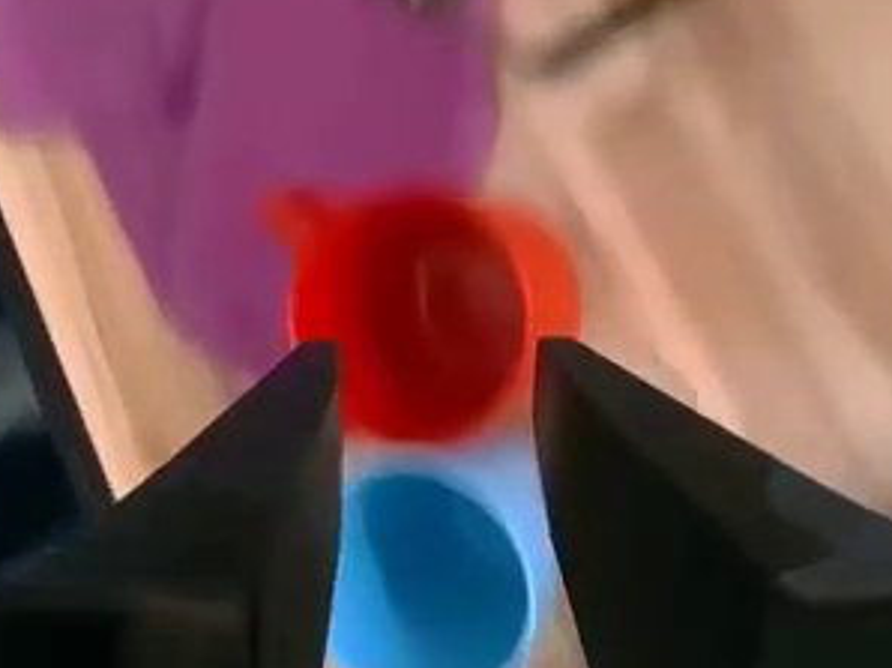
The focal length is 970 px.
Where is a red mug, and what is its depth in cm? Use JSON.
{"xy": [423, 307], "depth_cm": 40.5}
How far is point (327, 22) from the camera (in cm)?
40.5
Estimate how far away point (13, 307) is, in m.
0.50
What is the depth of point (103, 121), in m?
0.48
